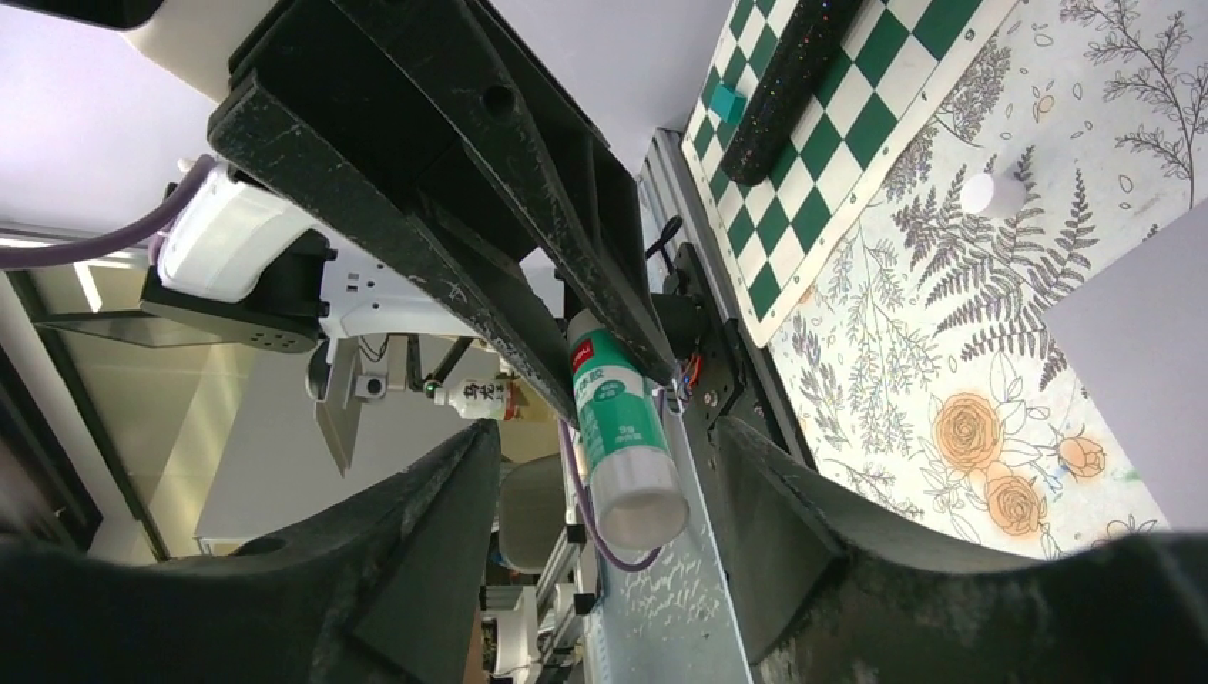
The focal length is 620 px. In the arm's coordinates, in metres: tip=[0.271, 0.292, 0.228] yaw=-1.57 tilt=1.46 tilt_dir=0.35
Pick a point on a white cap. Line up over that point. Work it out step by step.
White cap: pixel (992, 193)
Where the gripper would land: (606, 424)
Error right in the image ≈ -0.038 m, after correcting for the viewing angle (in raw pixels, the point is right of the landing spot)
Error up in the image ≈ 0.129 m
Image right, in the arm's axes = (cos(yaw), sin(yaw)) = (cos(-1.57), sin(-1.57)) = (0.001, -1.000)
Image up, in the arm's axes = (-sin(yaw), cos(yaw)) = (1.000, 0.001)
Move = error right × image right + error up × image up = -0.038 × (0.001, -1.000) + 0.129 × (1.000, 0.001) = (0.129, 0.038) m
Target = tip + move = (0.271, 0.292) + (0.129, 0.038) = (0.400, 0.330) m
Distance to move = √(0.129² + 0.038²) = 0.134 m
Lined up before the move (within 0.02 m)? 0.134 ≥ 0.02, so no
